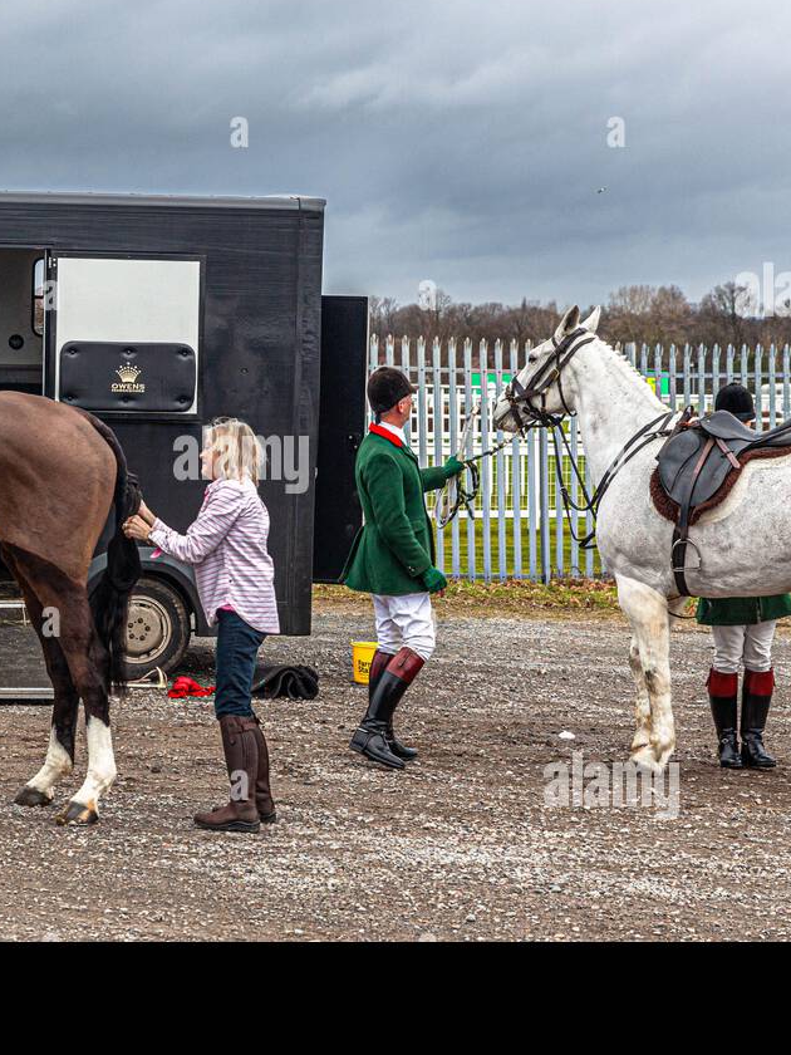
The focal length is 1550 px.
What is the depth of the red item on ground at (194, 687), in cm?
1026.2
